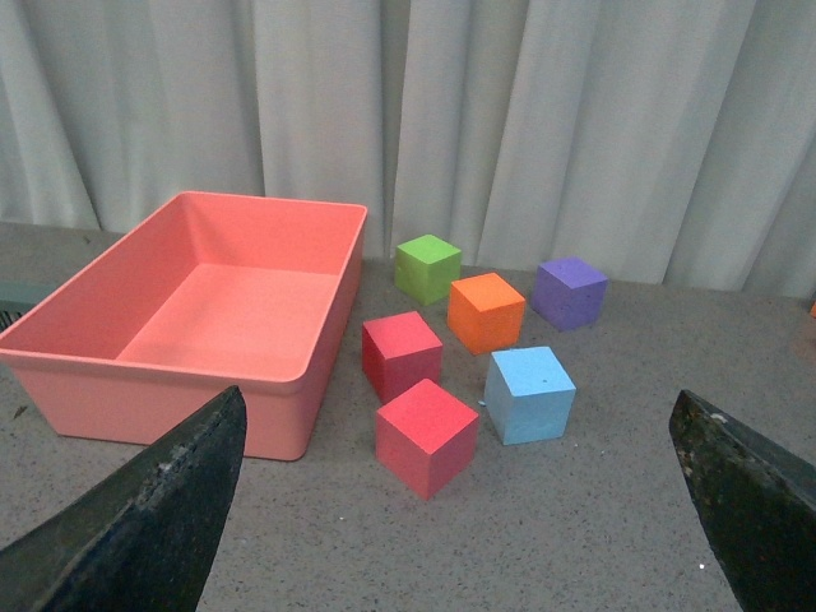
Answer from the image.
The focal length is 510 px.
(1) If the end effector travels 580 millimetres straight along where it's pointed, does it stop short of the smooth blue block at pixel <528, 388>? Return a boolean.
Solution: false
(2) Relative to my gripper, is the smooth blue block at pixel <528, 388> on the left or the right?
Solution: right
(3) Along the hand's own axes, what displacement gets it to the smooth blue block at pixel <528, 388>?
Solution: right: 93 millimetres / down: 204 millimetres / forward: 264 millimetres
